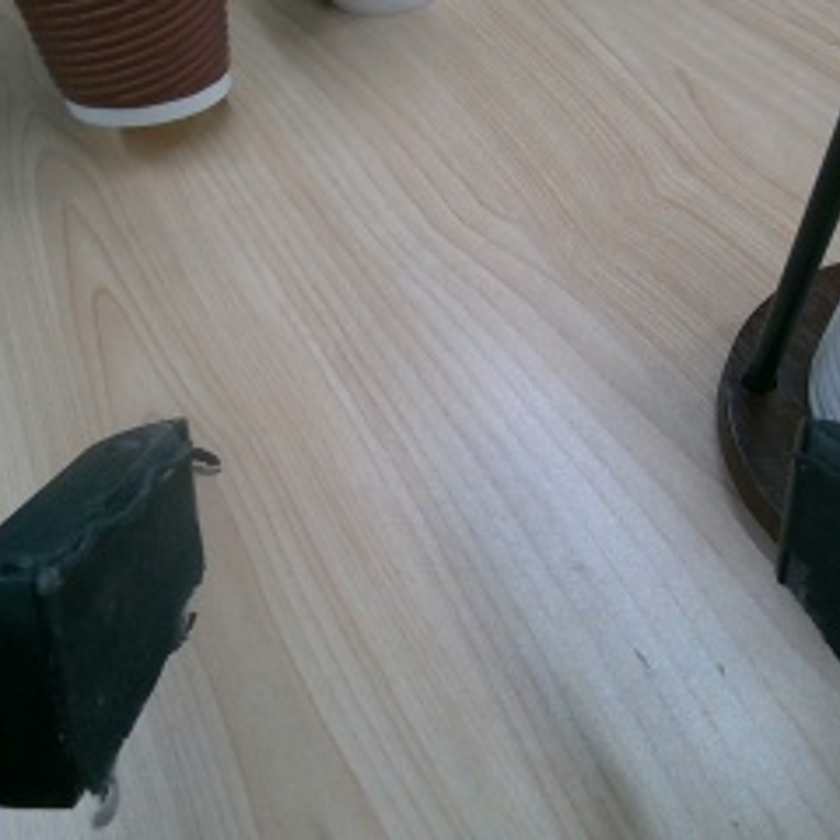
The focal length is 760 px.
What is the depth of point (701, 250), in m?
0.238
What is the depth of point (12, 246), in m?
0.273
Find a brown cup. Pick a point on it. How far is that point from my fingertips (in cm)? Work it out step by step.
Where the fingertips would meet: at (488, 463), depth ≈ 11.2 cm
Brown cup: at (134, 54), depth ≈ 24.8 cm
Forward = object depth - fingertip depth = 24.8 - 11.2 = 13.6 cm
Right of the fingertips ≈ -10.5 cm
Down from the fingertips ≈ -12.6 cm
Distance = sqrt(forward^2 + right^2 + down^2) = sqrt(13.6^2 + (-10.5)^2 + (-12.6)^2) = 21.3 cm
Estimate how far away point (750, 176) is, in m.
0.253
